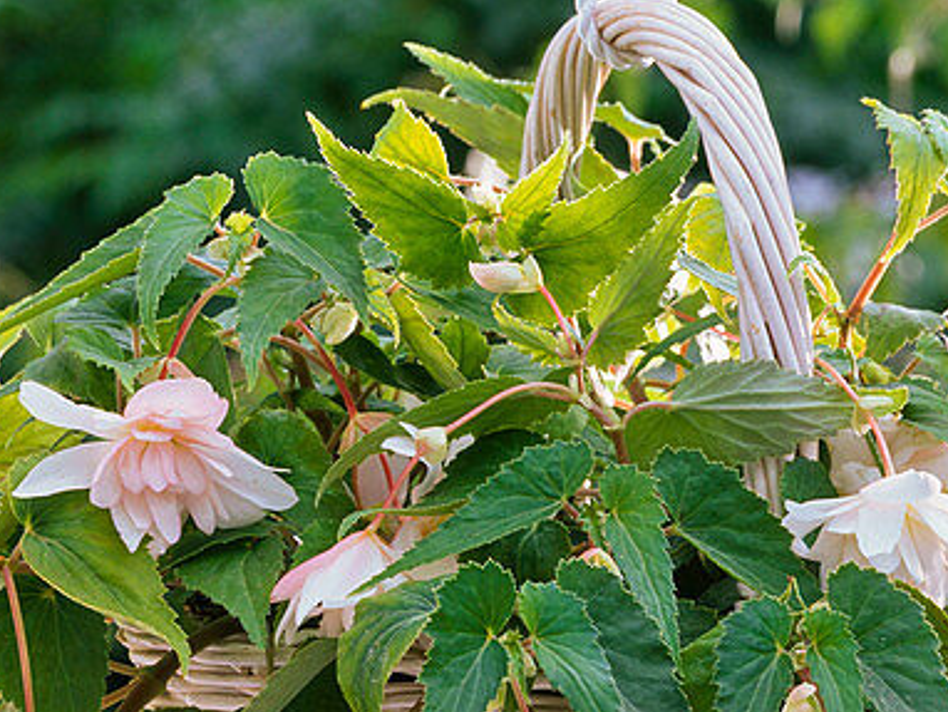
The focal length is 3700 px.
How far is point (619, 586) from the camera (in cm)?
102.1
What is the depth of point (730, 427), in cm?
106.3
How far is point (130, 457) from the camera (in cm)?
104.0
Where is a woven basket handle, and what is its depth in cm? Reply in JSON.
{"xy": [720, 142], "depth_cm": 108.8}
